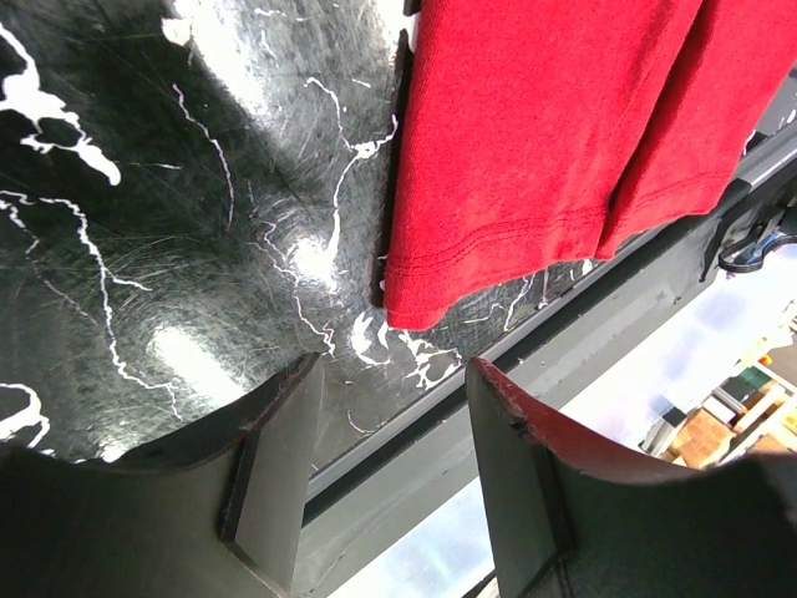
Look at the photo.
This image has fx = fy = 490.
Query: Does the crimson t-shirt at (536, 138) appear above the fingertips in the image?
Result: Yes
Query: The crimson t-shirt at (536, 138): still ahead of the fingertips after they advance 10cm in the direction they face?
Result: No
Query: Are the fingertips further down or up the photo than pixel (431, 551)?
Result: Up
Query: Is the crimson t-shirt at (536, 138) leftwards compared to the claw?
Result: No
